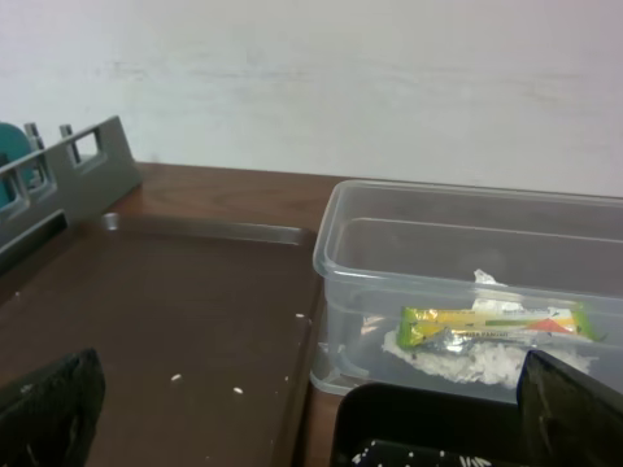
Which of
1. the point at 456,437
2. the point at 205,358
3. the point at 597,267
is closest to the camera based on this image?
the point at 456,437

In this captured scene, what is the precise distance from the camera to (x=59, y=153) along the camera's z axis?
451 mm

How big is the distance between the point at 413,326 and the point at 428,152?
0.353 meters

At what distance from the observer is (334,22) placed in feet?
1.740

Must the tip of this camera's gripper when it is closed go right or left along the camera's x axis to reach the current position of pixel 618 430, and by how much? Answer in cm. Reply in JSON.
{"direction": "right", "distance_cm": 5.0}

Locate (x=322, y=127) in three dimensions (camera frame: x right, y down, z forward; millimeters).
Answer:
(15, -150, 599)

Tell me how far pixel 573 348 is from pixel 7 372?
1.294ft

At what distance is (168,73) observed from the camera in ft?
1.964

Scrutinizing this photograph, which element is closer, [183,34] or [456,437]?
[456,437]

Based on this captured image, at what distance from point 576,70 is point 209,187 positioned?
49.2 cm

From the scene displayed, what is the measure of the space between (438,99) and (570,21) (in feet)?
0.541

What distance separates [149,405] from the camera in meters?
0.282

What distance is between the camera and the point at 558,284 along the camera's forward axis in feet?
1.243

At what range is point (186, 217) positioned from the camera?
0.517 meters

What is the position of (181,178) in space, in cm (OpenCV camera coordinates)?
(-19.4, -8.2, 62.2)

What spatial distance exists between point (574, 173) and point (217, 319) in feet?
1.661

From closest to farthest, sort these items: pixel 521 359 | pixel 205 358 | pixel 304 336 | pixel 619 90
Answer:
1. pixel 521 359
2. pixel 205 358
3. pixel 304 336
4. pixel 619 90

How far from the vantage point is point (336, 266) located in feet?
0.835

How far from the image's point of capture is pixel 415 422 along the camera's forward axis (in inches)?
10.03

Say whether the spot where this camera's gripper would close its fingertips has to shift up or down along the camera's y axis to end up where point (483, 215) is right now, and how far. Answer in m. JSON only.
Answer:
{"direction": "up", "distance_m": 0.049}

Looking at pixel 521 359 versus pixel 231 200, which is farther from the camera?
pixel 231 200

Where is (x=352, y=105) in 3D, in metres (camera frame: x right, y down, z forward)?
(0.056, -0.175, 0.576)

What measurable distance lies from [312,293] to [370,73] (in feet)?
1.057

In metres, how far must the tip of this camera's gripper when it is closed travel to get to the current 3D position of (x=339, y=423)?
0.155

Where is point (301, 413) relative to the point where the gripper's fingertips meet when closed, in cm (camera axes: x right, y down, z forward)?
(-0.5, 8.3, 17.9)

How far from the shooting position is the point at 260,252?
0.447 meters

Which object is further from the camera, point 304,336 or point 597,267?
point 597,267
